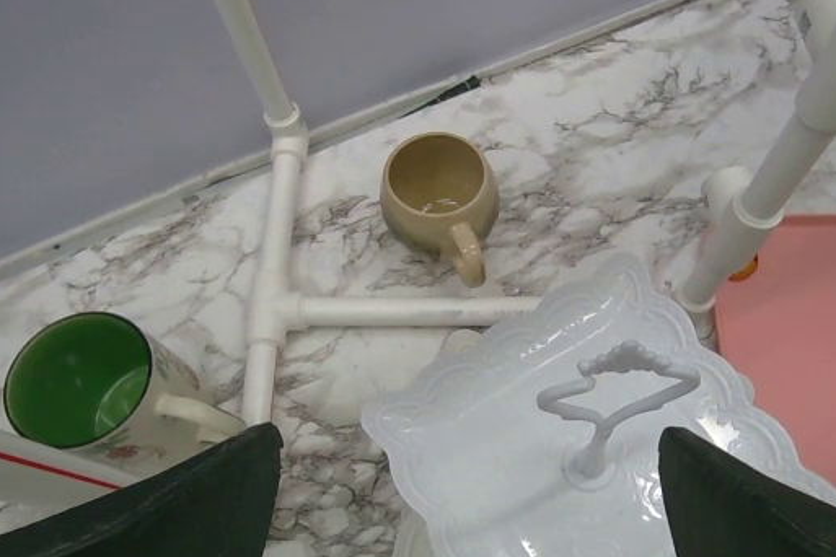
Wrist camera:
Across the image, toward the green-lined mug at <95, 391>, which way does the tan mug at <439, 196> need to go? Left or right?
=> left
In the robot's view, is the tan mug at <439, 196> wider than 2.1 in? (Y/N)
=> Y
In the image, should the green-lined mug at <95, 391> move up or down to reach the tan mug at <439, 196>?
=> up
